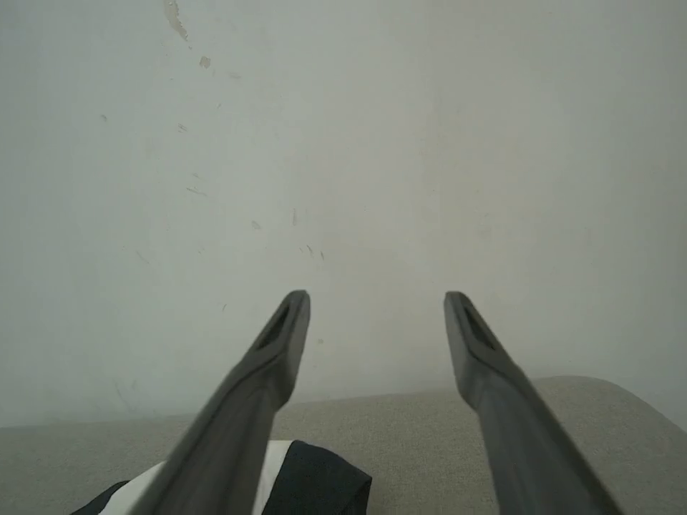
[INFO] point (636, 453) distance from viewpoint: 12.6 in.
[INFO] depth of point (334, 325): 23.4 in.
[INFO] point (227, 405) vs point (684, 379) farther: Point (684, 379).
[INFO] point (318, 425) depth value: 17.0 in.
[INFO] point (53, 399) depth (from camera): 27.2 in.
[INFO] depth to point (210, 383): 25.3 in.
